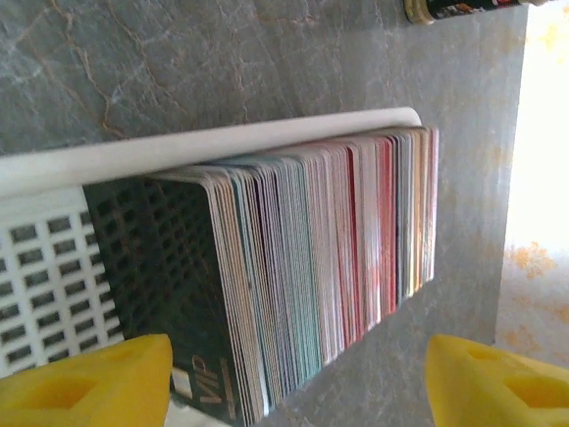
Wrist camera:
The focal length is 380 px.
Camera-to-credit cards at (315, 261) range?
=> 132mm
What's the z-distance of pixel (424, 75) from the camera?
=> 275mm
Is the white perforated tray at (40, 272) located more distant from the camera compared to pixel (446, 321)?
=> no
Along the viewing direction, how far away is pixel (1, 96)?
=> 109mm
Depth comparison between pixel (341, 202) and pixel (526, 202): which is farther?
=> pixel (526, 202)
